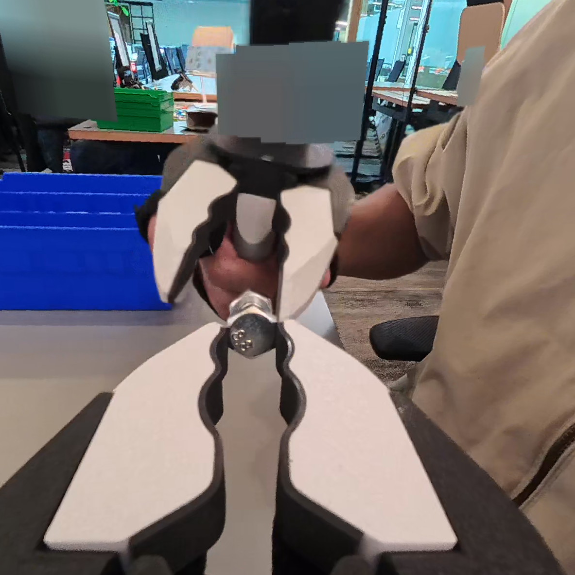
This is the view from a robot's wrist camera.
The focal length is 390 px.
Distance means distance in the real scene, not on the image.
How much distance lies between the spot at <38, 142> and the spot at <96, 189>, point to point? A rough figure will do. 181 cm
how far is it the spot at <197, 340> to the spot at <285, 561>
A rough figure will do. 18 cm
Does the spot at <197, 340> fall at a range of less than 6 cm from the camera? no
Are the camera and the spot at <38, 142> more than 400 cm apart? no
